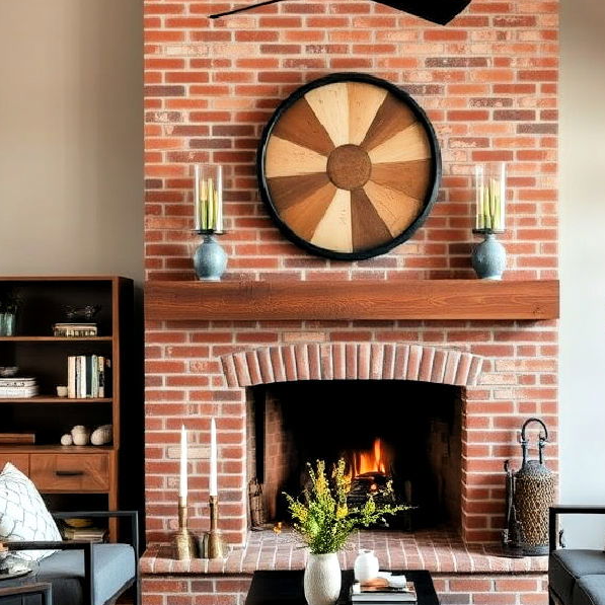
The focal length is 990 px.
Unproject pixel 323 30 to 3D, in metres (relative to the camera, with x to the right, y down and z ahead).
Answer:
(0.11, -1.44, 5.31)

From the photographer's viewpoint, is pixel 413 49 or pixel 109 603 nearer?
pixel 109 603

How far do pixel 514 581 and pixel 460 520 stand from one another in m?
0.56

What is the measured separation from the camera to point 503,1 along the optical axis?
17.3 ft

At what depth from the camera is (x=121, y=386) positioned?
18.5ft

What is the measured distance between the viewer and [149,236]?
5329 millimetres

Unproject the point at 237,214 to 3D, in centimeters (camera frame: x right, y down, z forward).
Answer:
(-34, -47, 532)

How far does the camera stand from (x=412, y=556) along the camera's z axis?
5095 millimetres

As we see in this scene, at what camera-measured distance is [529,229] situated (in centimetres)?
526

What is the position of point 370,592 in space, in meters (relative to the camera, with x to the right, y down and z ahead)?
(0.26, 1.12, 3.77)

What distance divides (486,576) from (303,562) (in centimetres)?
94

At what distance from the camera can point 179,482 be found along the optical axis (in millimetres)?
5271

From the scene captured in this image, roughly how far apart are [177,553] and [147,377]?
0.94m

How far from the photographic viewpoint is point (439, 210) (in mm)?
5264

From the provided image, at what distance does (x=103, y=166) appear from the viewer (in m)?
5.79

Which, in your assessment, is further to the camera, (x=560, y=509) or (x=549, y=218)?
(x=549, y=218)

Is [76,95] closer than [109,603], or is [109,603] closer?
[109,603]

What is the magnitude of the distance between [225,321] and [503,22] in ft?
7.08

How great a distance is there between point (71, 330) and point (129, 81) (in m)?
1.49

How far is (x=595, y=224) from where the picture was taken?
5.61 metres

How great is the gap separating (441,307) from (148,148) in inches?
69.6
